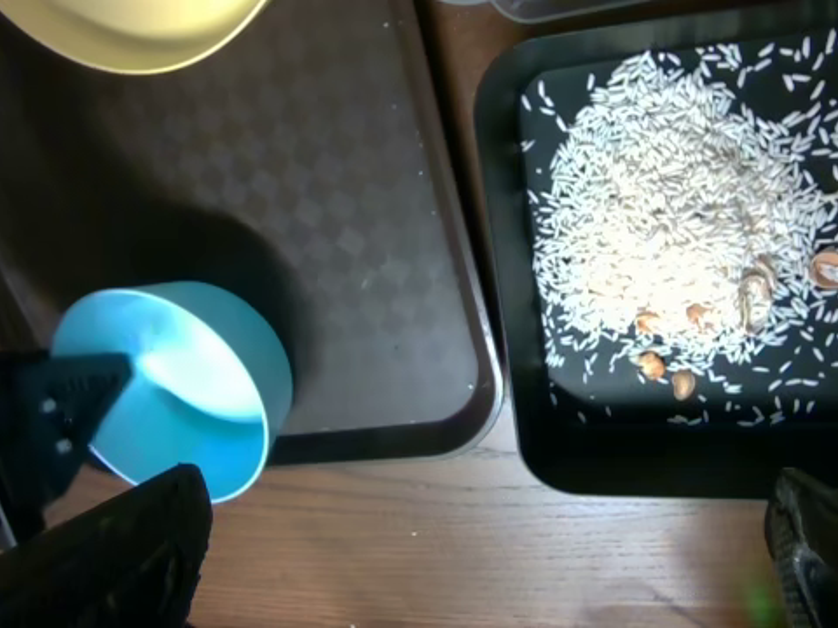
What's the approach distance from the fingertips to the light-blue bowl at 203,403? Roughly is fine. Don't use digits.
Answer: One hundred ninety-five millimetres
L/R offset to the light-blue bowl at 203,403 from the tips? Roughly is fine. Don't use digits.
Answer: Left one hundred fifty-eight millimetres
